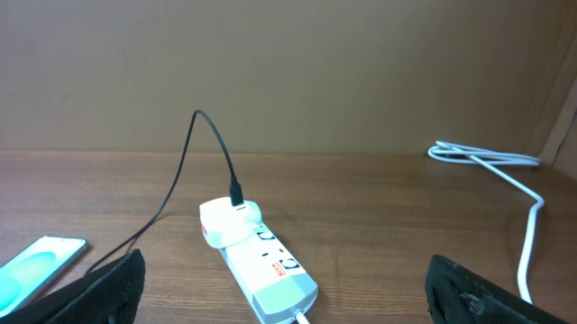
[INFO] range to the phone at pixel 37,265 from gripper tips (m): 0.377
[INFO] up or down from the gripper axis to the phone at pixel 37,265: down
